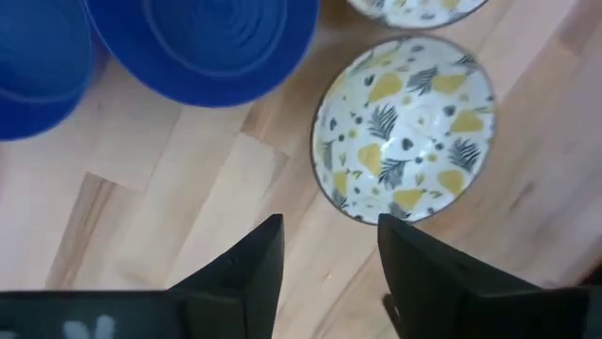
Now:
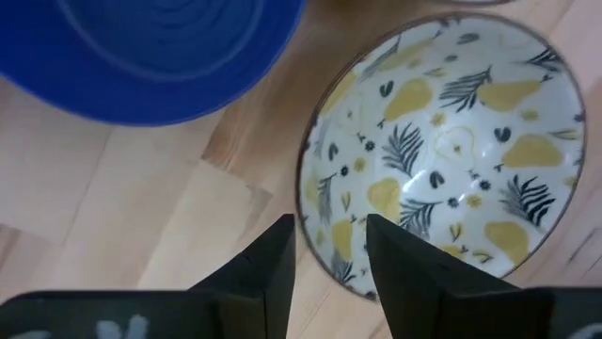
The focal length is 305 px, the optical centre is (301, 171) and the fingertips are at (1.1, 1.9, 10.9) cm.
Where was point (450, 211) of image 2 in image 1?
[416, 166]
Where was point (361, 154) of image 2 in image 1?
[353, 126]
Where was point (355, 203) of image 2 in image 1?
[349, 160]
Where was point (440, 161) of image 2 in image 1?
[410, 130]
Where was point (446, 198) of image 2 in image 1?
[414, 157]
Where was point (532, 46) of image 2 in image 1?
[456, 53]
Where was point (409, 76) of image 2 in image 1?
[384, 71]
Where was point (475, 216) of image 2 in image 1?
[432, 168]
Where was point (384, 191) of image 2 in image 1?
[369, 153]
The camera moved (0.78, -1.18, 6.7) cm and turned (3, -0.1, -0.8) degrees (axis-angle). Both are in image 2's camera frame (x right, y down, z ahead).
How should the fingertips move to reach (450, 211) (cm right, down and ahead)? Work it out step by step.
In image 1: (416, 166)
Lens distortion: small
Without the rotation = (416, 166) rotated by (-3, 0.1, 0.8) degrees = (417, 184)
Shift in x = 417 - 450 = -33 px
Pixels from centre = 417 - 301 = 116 px
Depth = (focal length * move right - pixels from centre * move ahead) / shift = (305 * 0.78 - 116 * 6.7) / (-33) = (237.9 - 777.2) / (-33) = -539.3 / (-33) = 16.3 cm
Right of the camera = (x - centre x) * depth / focal length = (450 - 301) * 16.3 / 305 = 8.0 cm
Down from the camera = (y - centre y) * depth / focal length = (211 - 171) * 16.3 / 305 = 2.1 cm
From the fingertips = (right, down, depth) - fingertips = (8.0, 2.1, 16.3) - (1.1, 1.9, 10.9) = (6.9, 0.2, 5.4) cm
Between the fingers? no
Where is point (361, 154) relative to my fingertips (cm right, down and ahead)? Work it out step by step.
In image 1: (353, 126)
Lens distortion: small
Without the rotation = (353, 126) rotated by (-3, 0.1, 0.8) degrees = (354, 143)
Shift in y = 143 - 154 = -11 px
Pixels from centre = 143 - 171 = -28 px
Depth = (focal length * move down - pixels from centre * move ahead) / shift = (305 * (-1.18) - (-28) * 6.7) / (-11) = (-359.9 - (-187.6)) / (-11) = -172.3 / (-11) = 15.7 cm
Right of the camera = (x - centre x) * depth / focal length = (361 - 301) * 15.7 / 305 = 3.1 cm
Down from the camera = (y - centre y) * depth / focal length = (154 - 171) * 15.7 / 305 = -0.9 cm
From the fingertips = (right, down, depth) - fingertips = (3.1, -0.9, 15.7) - (1.1, 1.9, 10.9) = (2.0, -2.8, 4.8) cm
Between the fingers? no
